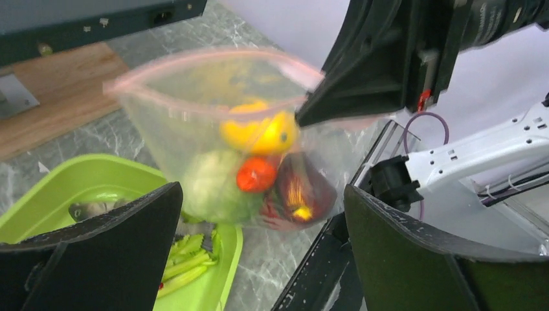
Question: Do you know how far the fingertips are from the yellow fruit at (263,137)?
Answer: About 3.5 inches.

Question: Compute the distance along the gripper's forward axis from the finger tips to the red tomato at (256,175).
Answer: About 2.8 inches.

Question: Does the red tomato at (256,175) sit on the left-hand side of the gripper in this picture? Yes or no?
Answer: Yes.

